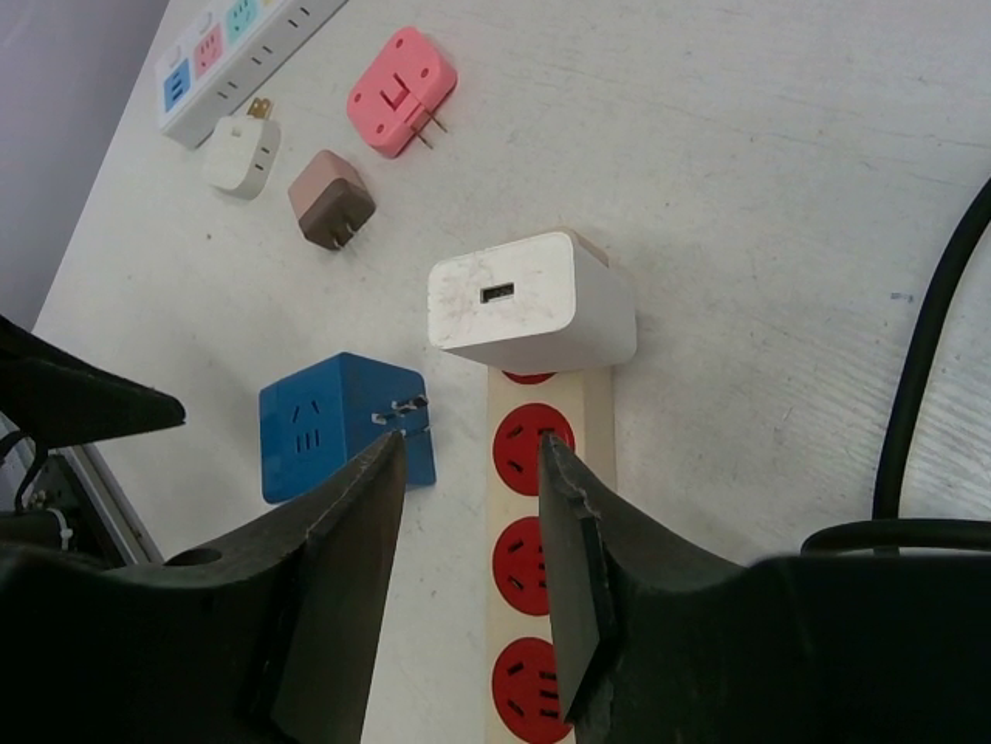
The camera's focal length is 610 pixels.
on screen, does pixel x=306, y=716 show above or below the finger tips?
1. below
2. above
1. below
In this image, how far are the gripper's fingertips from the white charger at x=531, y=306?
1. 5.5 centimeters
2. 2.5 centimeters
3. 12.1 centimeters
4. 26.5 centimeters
1. 5.5 centimeters
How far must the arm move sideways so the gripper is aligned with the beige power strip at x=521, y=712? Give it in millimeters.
16 millimeters to the right
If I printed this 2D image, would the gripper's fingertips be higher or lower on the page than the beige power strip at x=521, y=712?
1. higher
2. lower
1. higher
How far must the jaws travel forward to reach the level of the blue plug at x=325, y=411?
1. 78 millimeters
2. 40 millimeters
1. 78 millimeters
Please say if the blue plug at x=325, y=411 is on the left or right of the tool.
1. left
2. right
1. left
